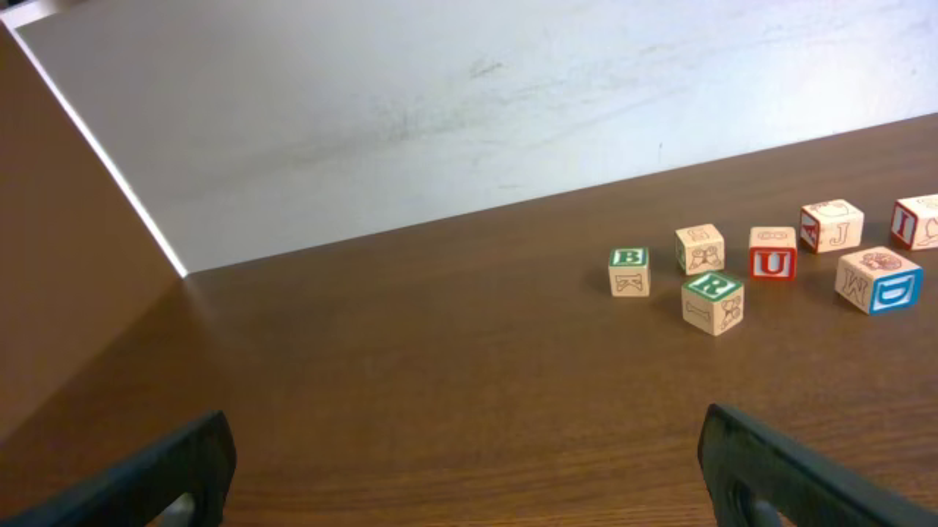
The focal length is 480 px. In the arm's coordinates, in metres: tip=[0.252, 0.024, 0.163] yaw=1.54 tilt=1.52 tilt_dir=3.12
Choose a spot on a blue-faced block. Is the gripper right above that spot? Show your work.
Blue-faced block: at (878, 280)
Where the gripper would land: below the image
Gap right in the image ≈ 0.231 m
Gap up in the image ≈ 0.191 m
Image right, in the arm's axes = (cos(yaw), sin(yaw)) = (cos(1.54), sin(1.54)) = (0.031, 1.000)
Image up, in the arm's axes = (-sin(yaw), cos(yaw)) = (-1.000, 0.031)
Move = gap right × image right + gap up × image up = 0.231 × (0.031, 1.000) + 0.191 × (-1.000, 0.031) = (-0.184, 0.237) m
Target = tip + move = (0.252, 0.024) + (-0.184, 0.237) = (0.068, 0.261) m
Distance to move = √((-0.184)² + 0.237²) = 0.300 m
Lined up (within 0.02 m)? 0.300 ≥ 0.02, so no
